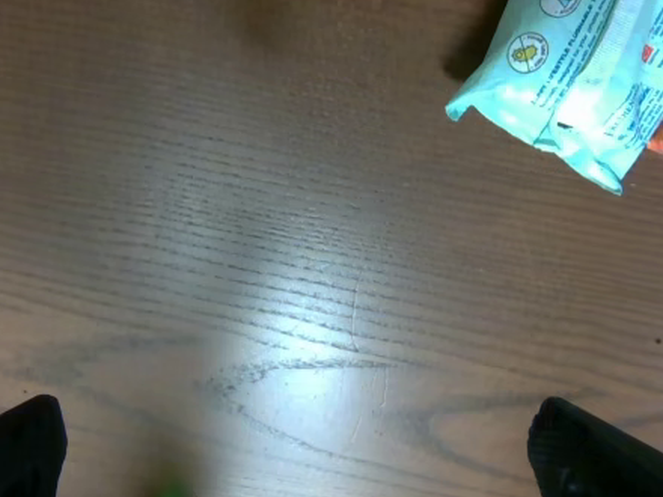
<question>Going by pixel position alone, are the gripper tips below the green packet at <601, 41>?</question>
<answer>yes</answer>
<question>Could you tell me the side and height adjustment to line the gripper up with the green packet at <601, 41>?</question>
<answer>0.104 meters to the right / 0.064 meters up</answer>
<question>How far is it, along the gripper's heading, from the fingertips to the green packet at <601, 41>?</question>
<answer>around 0.106 meters</answer>
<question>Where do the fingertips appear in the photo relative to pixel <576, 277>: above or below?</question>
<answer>below</answer>
